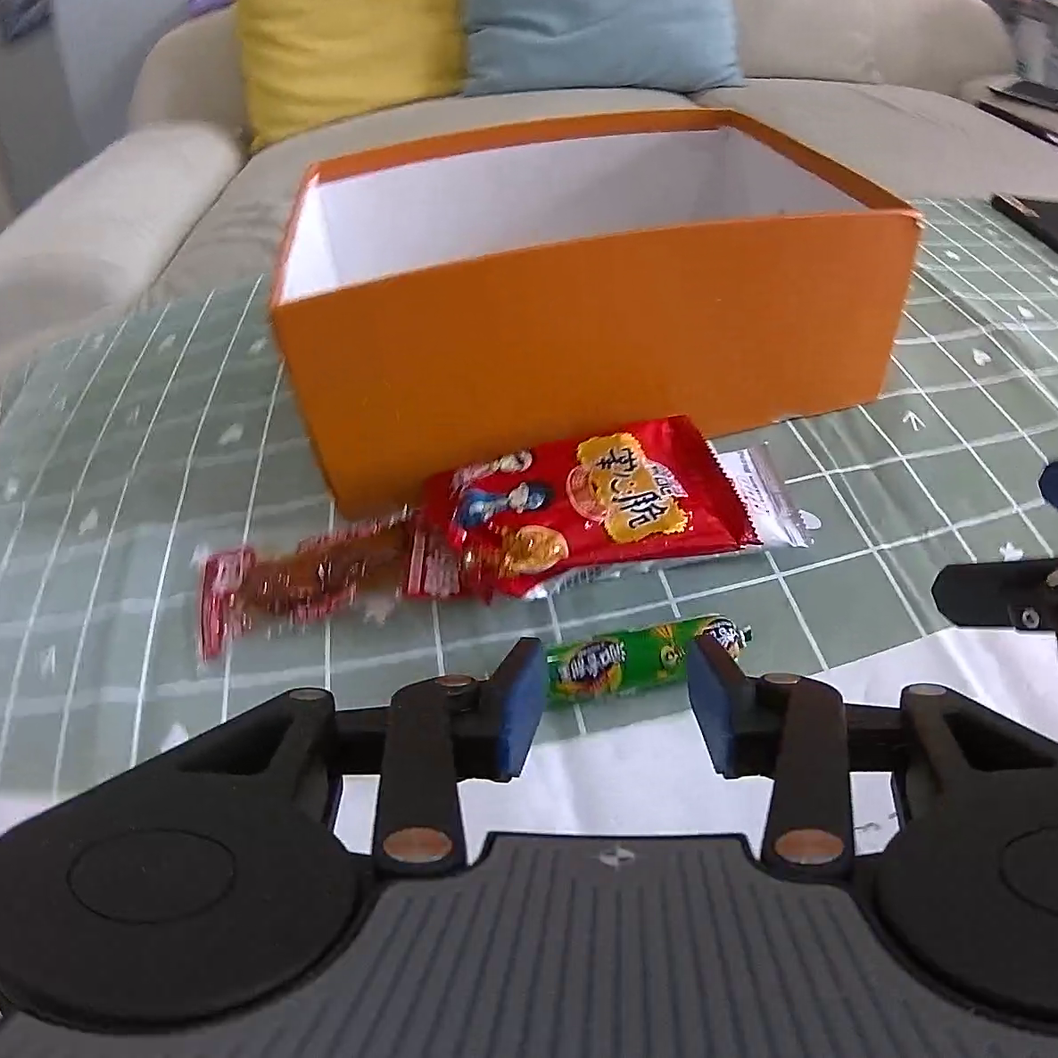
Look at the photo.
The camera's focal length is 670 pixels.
- If a robot planned a grasp for the orange box @ 491,291 assuming it was the size of the red meat-snack packet @ 640,491, would it overestimate or underestimate the object's width?
- underestimate
- If only a small saucer is free to put one down on, which would fit on it more easily, the orange box @ 491,291 or the red meat-snack packet @ 640,491?
- the red meat-snack packet
